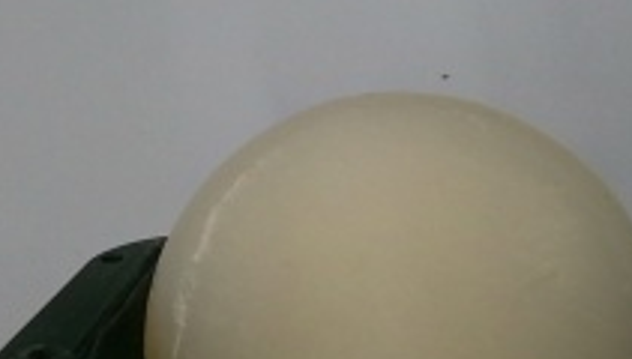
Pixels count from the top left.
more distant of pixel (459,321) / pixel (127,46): pixel (127,46)
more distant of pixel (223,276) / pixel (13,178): pixel (13,178)
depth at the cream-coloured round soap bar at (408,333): 7.2 centimeters
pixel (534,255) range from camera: 7.3 centimeters
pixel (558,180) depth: 7.6 centimeters
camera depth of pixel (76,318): 7.2 centimeters
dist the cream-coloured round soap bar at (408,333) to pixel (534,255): 1.7 centimeters
